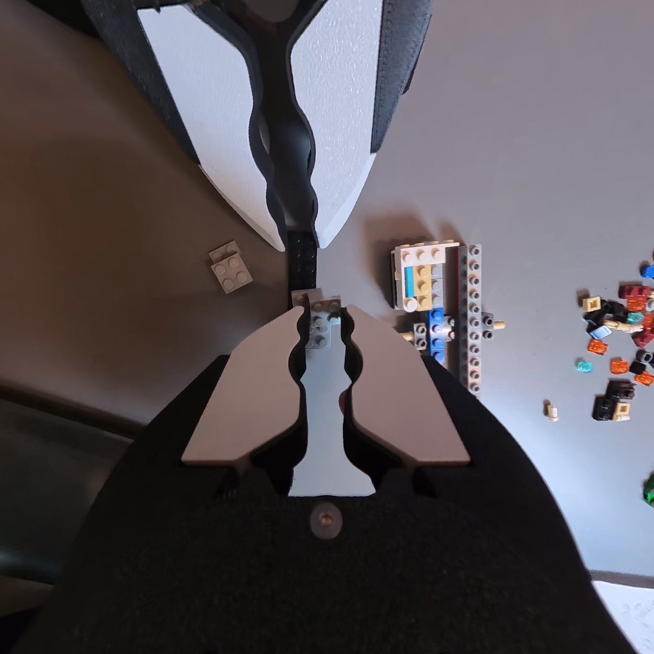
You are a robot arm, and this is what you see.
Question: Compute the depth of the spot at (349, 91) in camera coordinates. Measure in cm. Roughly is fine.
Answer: approx. 9 cm

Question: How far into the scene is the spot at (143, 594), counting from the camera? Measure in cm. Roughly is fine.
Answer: approx. 4 cm

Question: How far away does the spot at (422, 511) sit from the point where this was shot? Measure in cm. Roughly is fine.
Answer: approx. 5 cm

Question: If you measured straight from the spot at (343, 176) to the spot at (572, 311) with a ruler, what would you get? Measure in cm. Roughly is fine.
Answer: approx. 17 cm

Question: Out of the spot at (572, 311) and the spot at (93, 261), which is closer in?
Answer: the spot at (93, 261)

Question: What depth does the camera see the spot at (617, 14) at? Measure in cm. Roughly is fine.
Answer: approx. 15 cm

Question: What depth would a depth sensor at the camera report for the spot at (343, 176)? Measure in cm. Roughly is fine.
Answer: approx. 11 cm

